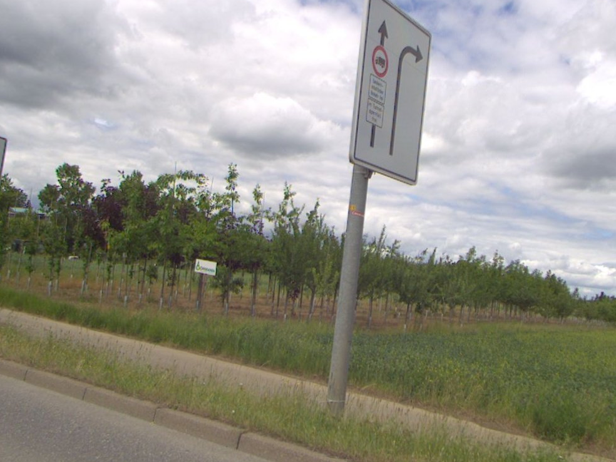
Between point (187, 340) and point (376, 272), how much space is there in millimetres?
17579

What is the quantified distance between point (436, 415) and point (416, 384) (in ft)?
5.15

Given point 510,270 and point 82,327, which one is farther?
point 510,270

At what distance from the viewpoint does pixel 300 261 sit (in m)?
26.5

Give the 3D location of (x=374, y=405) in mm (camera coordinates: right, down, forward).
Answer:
(1272, 3215, 11579)

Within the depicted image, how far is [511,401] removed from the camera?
11.7 meters

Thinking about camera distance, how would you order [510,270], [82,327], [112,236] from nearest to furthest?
[82,327], [112,236], [510,270]

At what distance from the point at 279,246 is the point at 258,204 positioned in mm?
3708

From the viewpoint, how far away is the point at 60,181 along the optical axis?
65086mm

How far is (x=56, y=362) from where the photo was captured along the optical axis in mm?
7071

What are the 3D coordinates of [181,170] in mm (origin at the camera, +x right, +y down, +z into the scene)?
(-4738, -2154, 23697)

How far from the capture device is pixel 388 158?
20.7 ft

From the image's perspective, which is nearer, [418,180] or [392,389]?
[418,180]

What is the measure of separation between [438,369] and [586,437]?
3504 mm

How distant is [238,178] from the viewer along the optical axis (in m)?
26.7

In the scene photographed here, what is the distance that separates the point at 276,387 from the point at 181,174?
1322 centimetres

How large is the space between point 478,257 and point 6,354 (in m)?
53.6

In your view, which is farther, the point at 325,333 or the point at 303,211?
the point at 303,211

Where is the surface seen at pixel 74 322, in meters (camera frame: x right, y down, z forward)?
(-6.86, 2.61, 18.17)

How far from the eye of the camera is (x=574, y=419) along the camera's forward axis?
1051 centimetres

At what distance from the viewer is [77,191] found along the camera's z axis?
6528cm

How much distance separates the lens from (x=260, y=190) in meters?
28.7

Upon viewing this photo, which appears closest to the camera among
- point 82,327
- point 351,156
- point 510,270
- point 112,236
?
point 351,156
